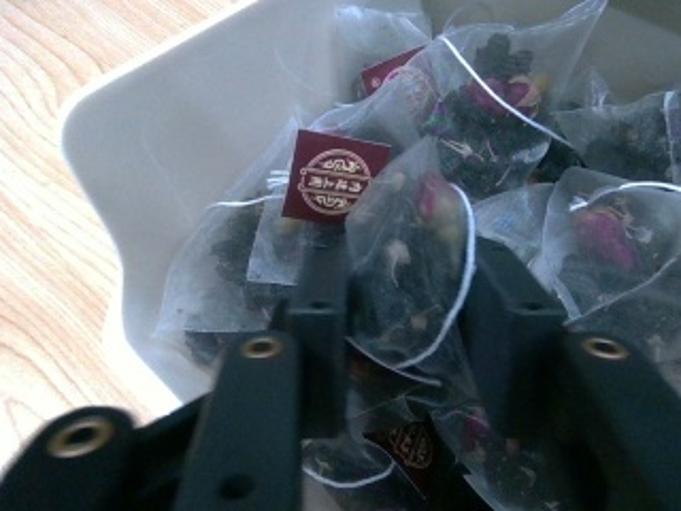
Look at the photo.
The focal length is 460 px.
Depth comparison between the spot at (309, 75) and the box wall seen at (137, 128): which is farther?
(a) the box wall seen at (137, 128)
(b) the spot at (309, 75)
b
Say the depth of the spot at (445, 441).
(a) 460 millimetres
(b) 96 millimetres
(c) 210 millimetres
b
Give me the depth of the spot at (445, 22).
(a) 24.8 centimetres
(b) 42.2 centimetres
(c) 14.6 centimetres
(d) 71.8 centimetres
c
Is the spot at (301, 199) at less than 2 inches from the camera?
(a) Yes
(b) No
b
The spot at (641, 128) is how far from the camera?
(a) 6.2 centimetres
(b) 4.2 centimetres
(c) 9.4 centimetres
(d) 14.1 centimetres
c
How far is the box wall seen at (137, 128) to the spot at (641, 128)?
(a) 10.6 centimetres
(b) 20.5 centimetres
a
